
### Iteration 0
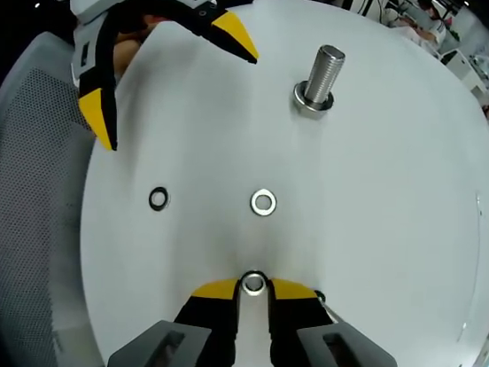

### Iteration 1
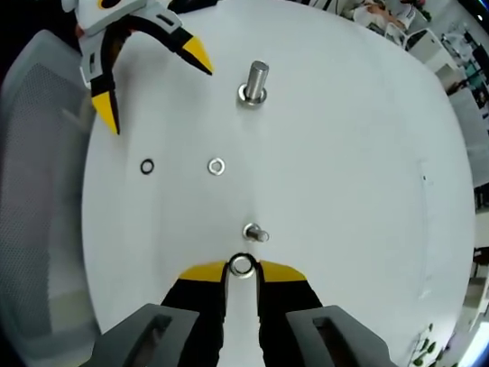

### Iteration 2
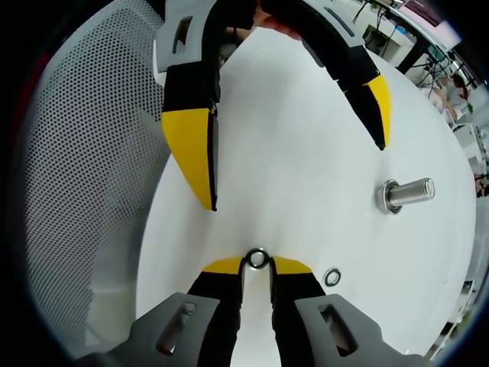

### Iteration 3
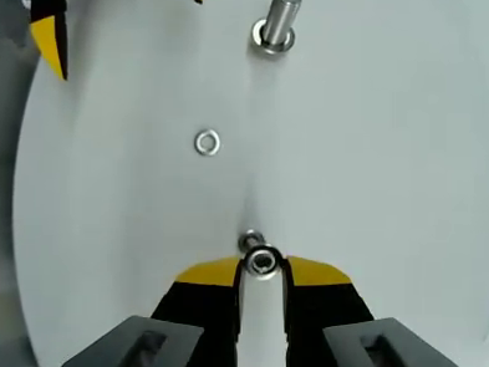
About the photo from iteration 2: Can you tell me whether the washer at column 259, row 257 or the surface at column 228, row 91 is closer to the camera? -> washer at column 259, row 257
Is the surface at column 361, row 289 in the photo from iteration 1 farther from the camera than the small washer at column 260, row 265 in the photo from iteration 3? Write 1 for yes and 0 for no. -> 1
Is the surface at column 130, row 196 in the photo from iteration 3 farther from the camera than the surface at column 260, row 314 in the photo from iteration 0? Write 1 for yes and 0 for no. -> 1
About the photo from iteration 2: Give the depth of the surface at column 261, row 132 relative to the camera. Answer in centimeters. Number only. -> 14.2
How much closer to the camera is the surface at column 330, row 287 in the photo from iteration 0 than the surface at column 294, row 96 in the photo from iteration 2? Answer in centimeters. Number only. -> 3.5
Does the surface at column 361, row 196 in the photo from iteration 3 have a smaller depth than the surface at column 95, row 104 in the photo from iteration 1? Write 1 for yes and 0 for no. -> 0
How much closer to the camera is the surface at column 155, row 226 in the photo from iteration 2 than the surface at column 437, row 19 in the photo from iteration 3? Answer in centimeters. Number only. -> 10.6
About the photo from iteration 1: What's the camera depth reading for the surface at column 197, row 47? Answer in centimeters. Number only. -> 16.8
